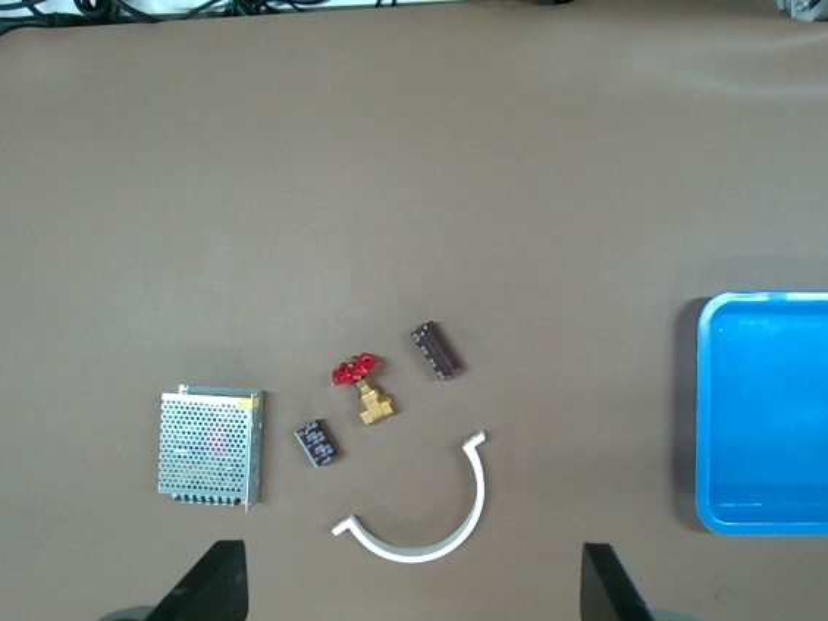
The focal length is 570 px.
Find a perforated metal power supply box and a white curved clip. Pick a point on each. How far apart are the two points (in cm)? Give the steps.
Perforated metal power supply box: at (212, 425), depth ~ 60.9 cm
White curved clip: at (351, 524), depth ~ 63.2 cm
Difference in the image plane ~ 18.5 cm
Depth difference = 63.2 - 60.9 = 2.3 cm
Straight-line distance = sqrt(difference in the image plane**2 + depth difference**2) = sqrt(18.5**2 + 2.3**2) = 18.6 cm
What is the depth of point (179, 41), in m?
0.635
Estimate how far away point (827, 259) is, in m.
0.632
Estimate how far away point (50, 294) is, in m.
0.645
